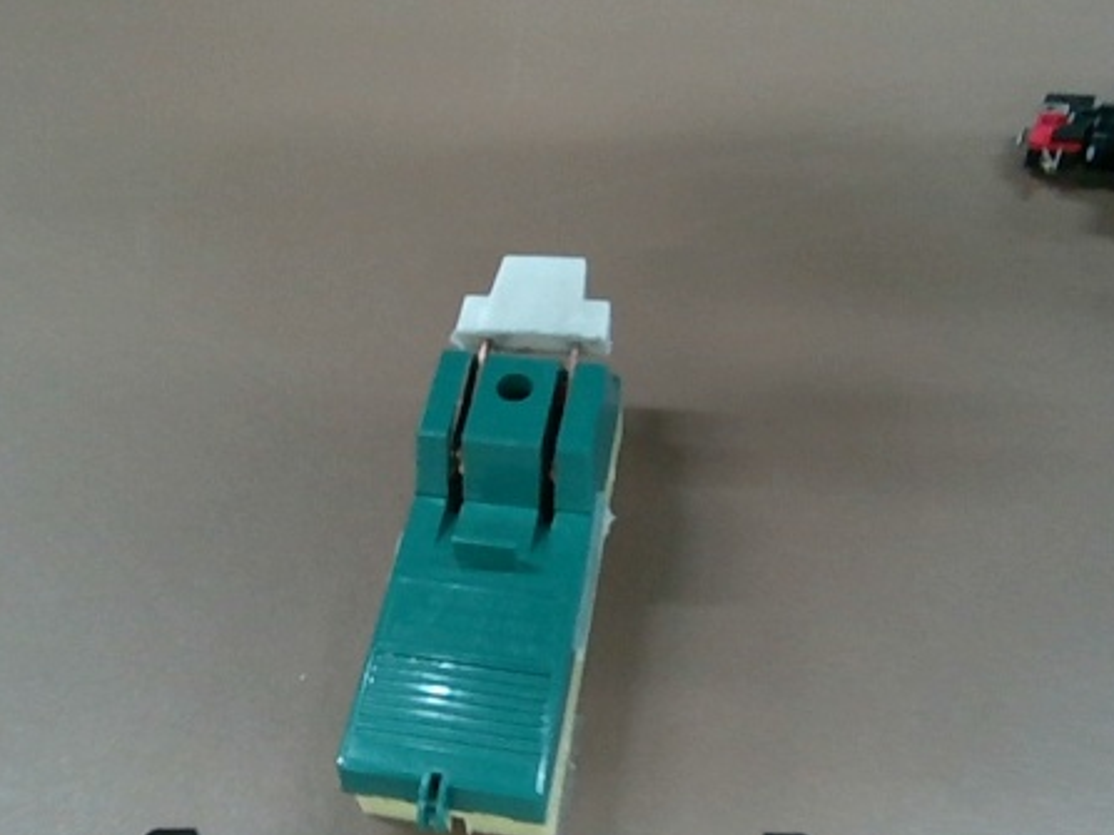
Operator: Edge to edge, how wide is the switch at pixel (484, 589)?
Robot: 4.7 cm
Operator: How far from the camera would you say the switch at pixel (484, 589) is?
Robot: 21.6 cm
